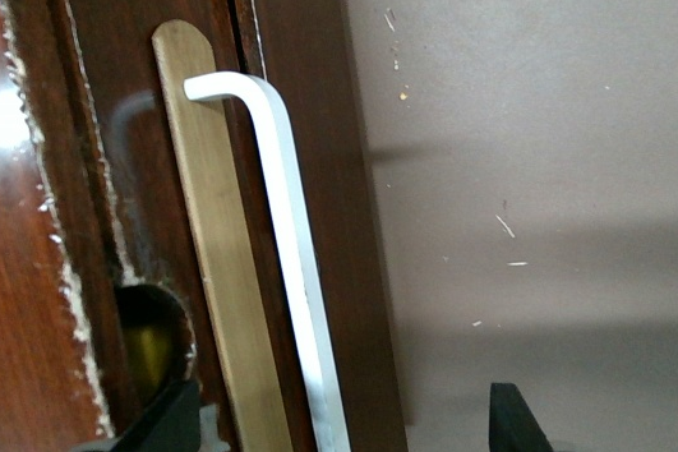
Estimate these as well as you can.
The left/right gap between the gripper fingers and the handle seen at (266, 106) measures 2.7 centimetres to the left.
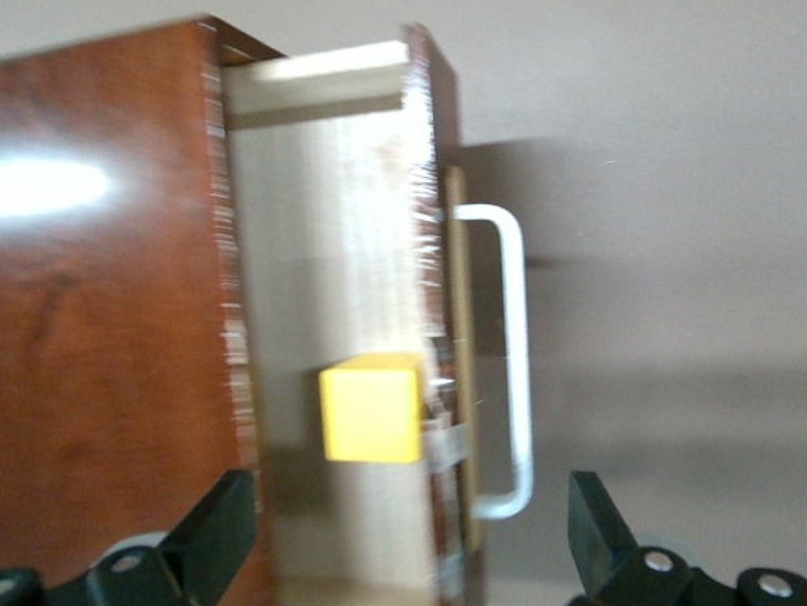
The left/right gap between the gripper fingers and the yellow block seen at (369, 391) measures 2.9 centimetres to the left.
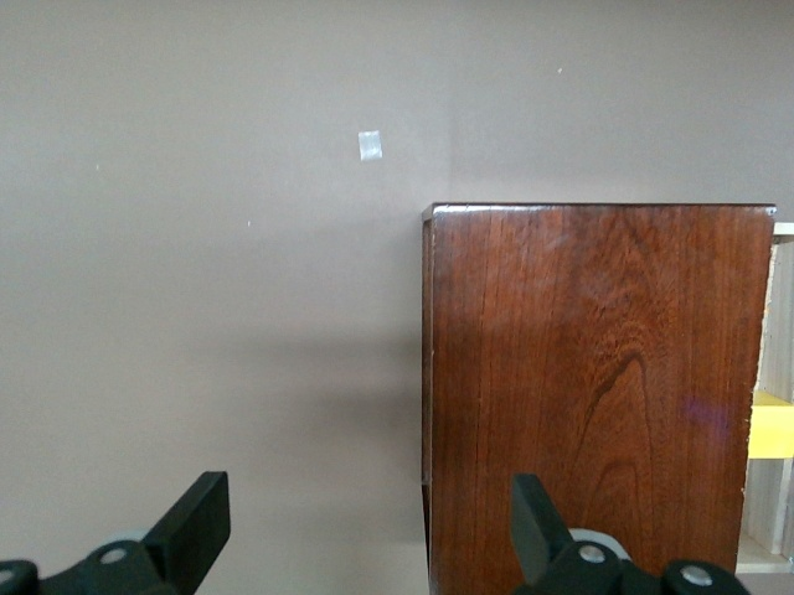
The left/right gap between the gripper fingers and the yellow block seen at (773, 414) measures 34.1 centimetres to the right.
